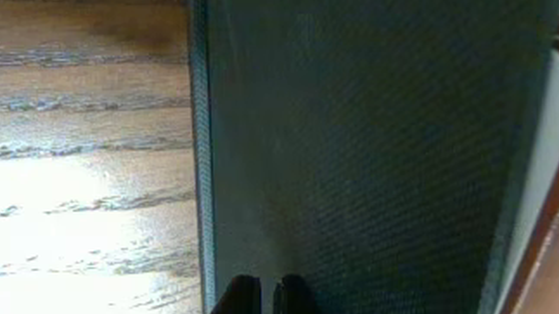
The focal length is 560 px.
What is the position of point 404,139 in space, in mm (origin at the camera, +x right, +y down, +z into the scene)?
(14, -2, 63)

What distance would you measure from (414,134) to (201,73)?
0.220 feet

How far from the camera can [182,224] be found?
0.452 feet

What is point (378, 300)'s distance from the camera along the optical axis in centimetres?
7.5

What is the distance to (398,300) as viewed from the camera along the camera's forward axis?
7.1cm

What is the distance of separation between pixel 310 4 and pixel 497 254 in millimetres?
39

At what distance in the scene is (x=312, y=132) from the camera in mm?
81

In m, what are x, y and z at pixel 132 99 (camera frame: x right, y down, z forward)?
(-0.031, -0.012, 0.117)

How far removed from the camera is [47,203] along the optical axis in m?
0.120

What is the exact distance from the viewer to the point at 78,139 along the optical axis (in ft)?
0.380

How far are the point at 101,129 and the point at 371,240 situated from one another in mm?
68

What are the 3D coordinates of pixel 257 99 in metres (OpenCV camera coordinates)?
(-0.004, -0.010, 0.098)

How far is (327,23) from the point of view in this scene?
0.235 feet

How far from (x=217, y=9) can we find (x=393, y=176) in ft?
0.181

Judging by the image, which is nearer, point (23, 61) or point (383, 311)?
point (383, 311)

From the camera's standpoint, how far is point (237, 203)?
0.117 metres

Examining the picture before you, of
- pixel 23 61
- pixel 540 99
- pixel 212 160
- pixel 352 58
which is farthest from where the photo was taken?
pixel 212 160

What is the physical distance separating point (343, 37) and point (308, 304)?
39 millimetres

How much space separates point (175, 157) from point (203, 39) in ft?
0.094

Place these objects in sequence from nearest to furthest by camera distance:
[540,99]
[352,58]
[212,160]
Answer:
1. [540,99]
2. [352,58]
3. [212,160]

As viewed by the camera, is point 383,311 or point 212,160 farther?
point 212,160

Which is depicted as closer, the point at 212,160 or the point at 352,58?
the point at 352,58

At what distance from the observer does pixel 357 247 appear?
0.252 feet
